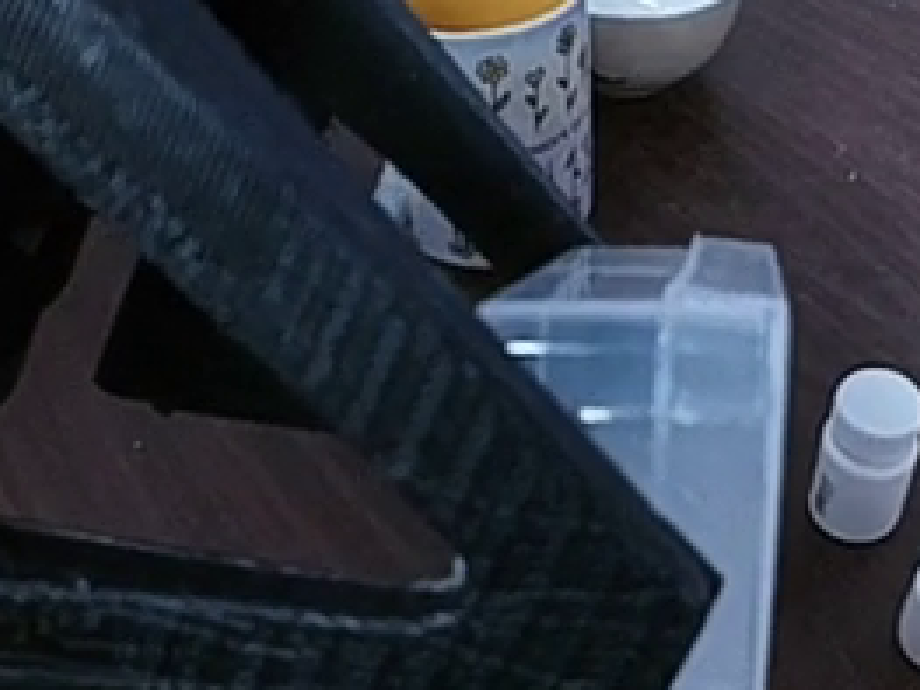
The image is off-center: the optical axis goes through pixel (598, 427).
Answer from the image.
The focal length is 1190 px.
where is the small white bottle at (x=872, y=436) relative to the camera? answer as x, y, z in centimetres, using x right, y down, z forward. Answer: (8.6, 0.3, 36.6)
